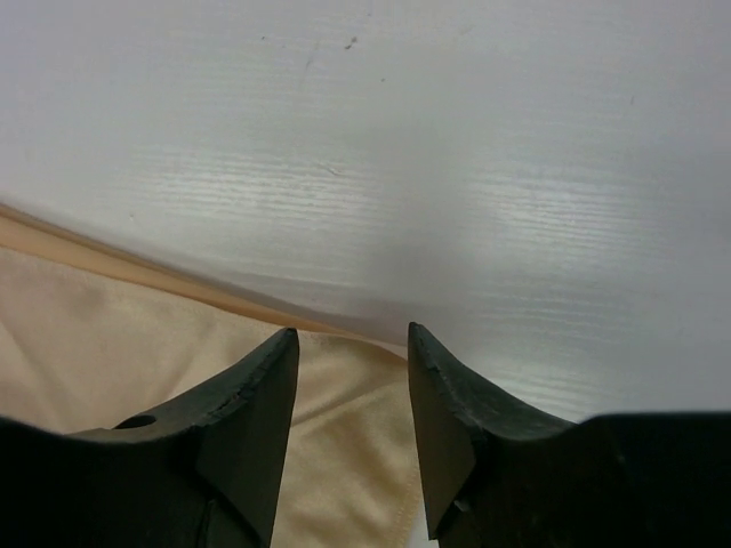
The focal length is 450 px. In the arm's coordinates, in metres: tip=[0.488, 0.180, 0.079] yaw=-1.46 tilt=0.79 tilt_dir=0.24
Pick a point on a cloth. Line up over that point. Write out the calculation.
Cloth: at (97, 347)
Where the gripper would land: (371, 309)
Error right in the image ≈ -0.133 m
Error up in the image ≈ -0.019 m
Image right, in the arm's axes = (cos(yaw), sin(yaw)) = (cos(-1.46), sin(-1.46)) = (0.111, -0.994)
Image up, in the arm's axes = (-sin(yaw), cos(yaw)) = (0.994, 0.111)
Move = error right × image right + error up × image up = -0.133 × (0.111, -0.994) + (-0.019) × (0.994, 0.111) = (-0.034, 0.130) m
Target = tip + move = (0.488, 0.180) + (-0.034, 0.130) = (0.454, 0.310) m
Length of the move = √((-0.034)² + 0.130²) = 0.134 m
Lined up already (within 0.02 m)? 0.134 ≥ 0.02, so no
